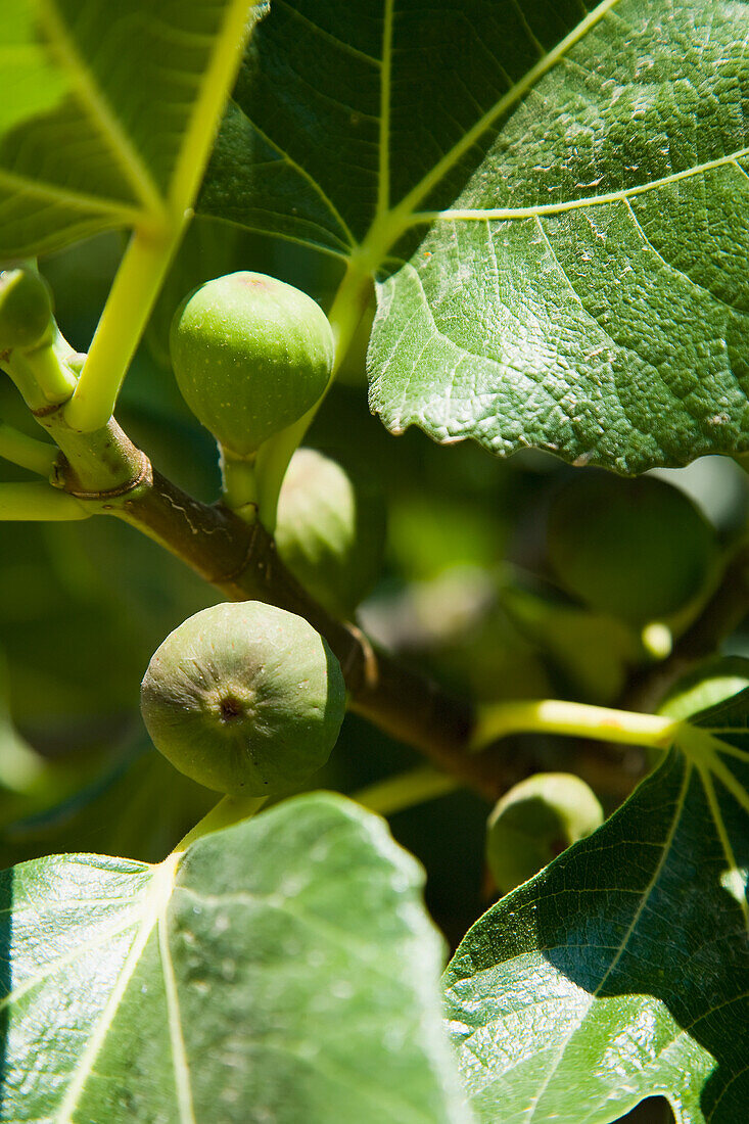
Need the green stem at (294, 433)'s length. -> 5.5 cm
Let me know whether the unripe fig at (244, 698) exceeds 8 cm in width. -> No
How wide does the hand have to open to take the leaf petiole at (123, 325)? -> 0.7 cm
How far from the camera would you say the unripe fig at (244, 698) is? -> 25.0 cm
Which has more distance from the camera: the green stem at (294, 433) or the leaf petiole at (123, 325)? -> The green stem
